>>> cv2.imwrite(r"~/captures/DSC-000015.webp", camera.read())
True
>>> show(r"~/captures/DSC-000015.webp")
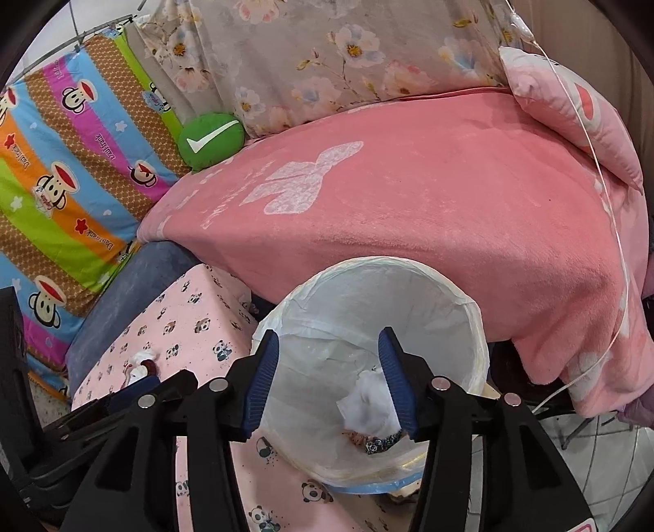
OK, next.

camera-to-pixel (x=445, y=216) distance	27.2 centimetres
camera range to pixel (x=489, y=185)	27.2 centimetres
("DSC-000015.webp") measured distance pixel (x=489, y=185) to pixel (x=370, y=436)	39.2 centimetres
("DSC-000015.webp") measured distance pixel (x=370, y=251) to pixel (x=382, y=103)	68.7 centimetres
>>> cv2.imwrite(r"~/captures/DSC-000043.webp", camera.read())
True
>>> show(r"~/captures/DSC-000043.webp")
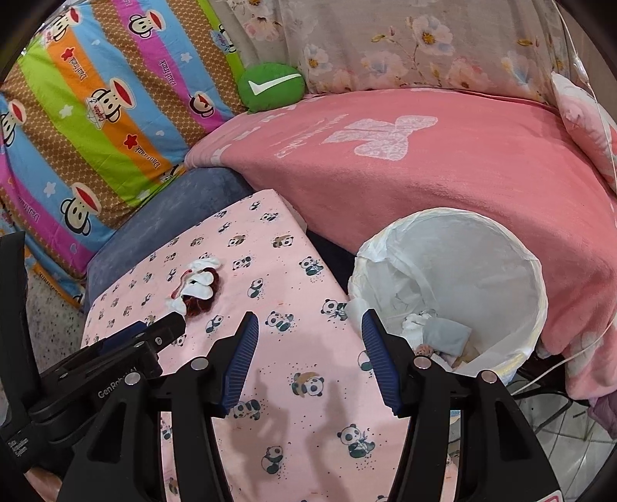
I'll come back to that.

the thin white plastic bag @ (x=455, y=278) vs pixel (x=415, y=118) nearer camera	the thin white plastic bag @ (x=455, y=278)
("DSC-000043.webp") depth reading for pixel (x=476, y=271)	31.6 centimetres
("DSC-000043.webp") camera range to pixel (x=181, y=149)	90.8 centimetres
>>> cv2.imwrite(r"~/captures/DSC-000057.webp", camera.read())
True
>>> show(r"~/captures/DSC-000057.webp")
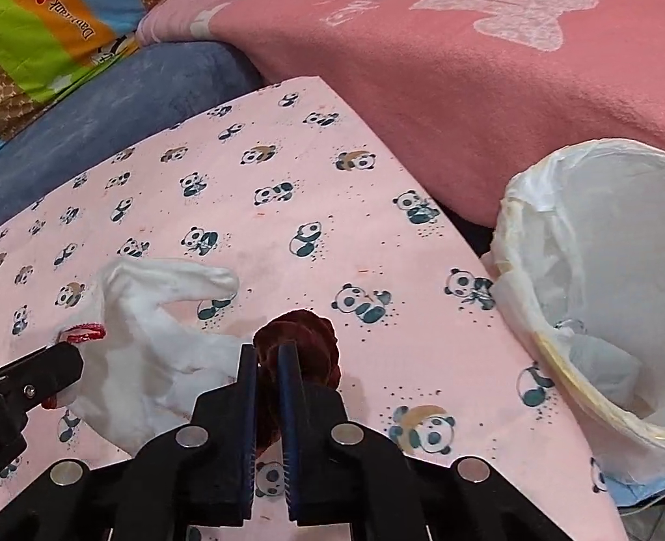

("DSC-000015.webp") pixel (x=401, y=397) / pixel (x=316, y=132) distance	79.1 centimetres
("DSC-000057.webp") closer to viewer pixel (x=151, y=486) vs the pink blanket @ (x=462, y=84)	pixel (x=151, y=486)
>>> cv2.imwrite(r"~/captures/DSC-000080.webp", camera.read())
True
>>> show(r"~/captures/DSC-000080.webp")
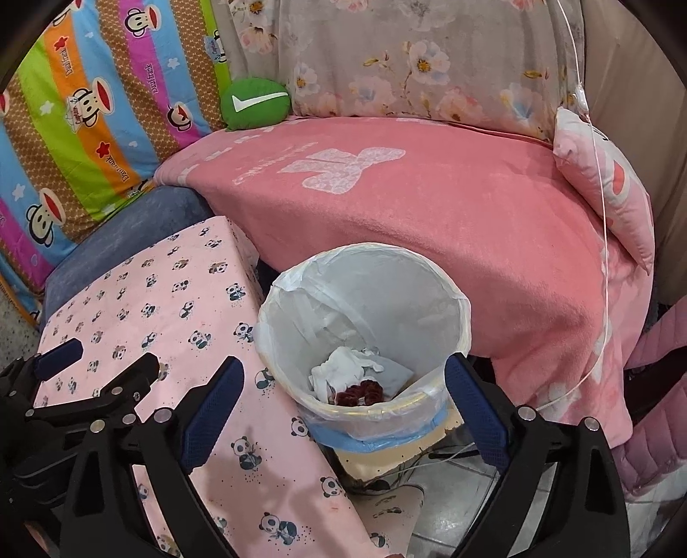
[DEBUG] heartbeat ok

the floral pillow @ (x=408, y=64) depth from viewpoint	64.8 centimetres
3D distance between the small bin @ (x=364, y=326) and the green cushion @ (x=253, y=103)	115.6 centimetres
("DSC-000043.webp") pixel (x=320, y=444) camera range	17.3 centimetres
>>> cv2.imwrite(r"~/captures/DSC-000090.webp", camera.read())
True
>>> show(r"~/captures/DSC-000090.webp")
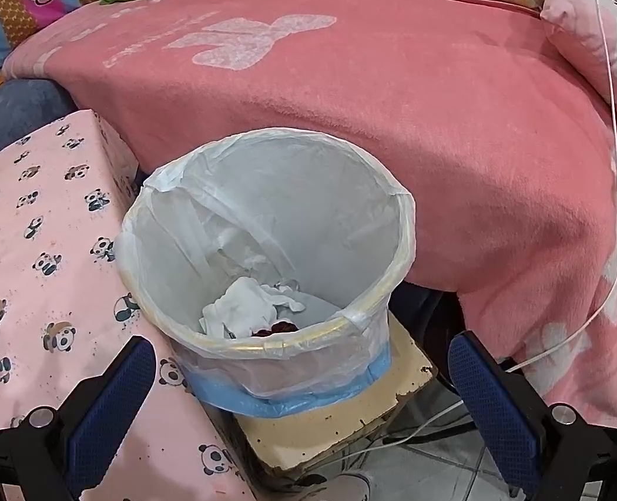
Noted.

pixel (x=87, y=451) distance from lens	6.4 centimetres
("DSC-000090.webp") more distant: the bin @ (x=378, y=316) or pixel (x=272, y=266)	pixel (x=272, y=266)
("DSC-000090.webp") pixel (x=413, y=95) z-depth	36.5 centimetres
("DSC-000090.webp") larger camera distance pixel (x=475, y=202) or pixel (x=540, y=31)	pixel (x=540, y=31)
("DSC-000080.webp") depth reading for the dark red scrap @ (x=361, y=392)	40.9 centimetres
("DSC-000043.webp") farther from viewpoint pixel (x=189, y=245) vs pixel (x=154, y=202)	pixel (x=154, y=202)
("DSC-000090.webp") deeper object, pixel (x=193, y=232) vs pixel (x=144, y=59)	pixel (x=144, y=59)
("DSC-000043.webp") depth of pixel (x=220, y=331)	29.4 centimetres
